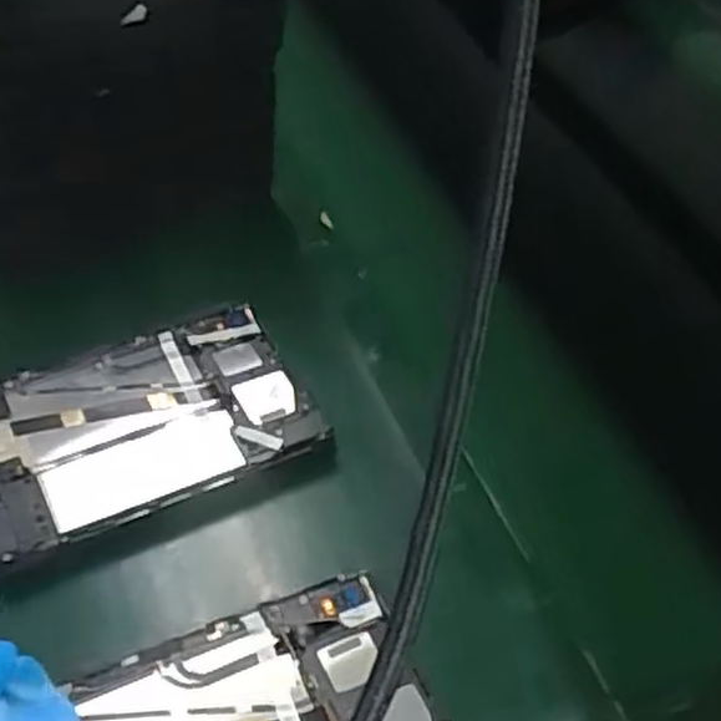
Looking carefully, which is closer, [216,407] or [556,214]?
[216,407]

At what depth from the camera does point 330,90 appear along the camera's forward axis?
0.792 meters

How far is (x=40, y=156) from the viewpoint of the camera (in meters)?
0.708

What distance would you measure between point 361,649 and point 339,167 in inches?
18.46

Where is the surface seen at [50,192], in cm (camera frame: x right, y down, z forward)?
(-25.4, -13.8, 75.5)

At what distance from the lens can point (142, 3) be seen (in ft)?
2.003

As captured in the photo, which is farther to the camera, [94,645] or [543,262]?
[543,262]

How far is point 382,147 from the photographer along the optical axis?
83.6 centimetres

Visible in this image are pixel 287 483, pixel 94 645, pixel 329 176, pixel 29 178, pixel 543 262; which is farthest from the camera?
pixel 543 262

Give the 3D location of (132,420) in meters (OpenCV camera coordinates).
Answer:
(-0.158, 0.041, 0.640)

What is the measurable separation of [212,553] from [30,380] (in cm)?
17.6

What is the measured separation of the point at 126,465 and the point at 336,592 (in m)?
0.184

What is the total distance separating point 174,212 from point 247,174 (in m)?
0.082

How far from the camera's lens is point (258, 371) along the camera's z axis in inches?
26.55

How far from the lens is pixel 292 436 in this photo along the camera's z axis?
2.087ft

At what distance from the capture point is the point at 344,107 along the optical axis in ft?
2.646

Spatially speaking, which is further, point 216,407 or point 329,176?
point 329,176

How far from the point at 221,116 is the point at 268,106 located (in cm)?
3.6

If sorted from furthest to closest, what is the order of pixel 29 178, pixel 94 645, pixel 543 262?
pixel 543 262 > pixel 29 178 > pixel 94 645

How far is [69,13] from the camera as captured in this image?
1.974 ft

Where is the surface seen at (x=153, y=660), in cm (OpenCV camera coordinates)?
(-11.1, 16.1, 49.5)

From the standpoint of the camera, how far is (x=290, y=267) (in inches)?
32.21

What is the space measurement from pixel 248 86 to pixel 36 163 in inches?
7.33
